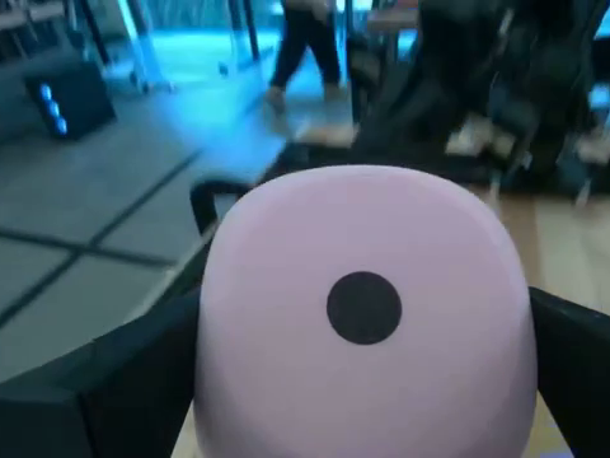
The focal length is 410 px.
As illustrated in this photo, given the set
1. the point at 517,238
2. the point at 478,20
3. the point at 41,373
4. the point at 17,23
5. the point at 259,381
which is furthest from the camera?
the point at 17,23

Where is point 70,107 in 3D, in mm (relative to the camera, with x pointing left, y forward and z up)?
(1769, 3203, 918)

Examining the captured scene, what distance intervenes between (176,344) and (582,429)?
8.4cm

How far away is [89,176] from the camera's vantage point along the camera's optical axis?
275.1 centimetres

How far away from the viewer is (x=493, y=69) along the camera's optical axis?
32.8 centimetres

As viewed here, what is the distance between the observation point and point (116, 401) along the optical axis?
0.07 metres

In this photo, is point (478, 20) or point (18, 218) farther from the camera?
point (18, 218)

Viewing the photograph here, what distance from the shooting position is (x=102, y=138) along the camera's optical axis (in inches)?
128.95

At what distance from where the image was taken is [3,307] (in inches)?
71.23

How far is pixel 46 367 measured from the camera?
0.07 m

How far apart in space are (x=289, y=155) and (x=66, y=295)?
158.3 cm

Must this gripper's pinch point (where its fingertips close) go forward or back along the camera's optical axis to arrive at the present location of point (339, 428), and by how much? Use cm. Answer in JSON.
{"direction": "back", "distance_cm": 2.5}

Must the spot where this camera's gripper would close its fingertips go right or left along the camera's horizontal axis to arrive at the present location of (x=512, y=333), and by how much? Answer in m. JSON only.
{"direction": "right", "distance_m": 0.030}

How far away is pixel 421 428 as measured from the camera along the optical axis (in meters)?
0.08

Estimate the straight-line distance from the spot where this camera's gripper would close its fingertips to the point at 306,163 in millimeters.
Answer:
548

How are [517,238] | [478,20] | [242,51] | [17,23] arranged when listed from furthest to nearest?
[242,51] > [17,23] > [517,238] > [478,20]

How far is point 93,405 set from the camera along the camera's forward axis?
0.205ft

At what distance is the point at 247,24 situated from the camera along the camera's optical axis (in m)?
4.62

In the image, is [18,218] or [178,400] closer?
[178,400]

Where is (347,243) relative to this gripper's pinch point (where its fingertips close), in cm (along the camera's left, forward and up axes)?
(0.6, -1.2, 1.7)

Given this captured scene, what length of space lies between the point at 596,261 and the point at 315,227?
1.466 feet

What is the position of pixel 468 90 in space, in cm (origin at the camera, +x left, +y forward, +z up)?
(-13.0, 32.0, 11.0)

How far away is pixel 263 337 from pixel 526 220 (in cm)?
48.9

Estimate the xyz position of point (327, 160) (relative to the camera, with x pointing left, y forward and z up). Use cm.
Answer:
(-3.5, 64.3, 10.6)

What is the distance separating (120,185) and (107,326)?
122.0 centimetres

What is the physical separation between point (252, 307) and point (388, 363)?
0.106 feet

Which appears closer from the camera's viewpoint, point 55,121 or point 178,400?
point 178,400
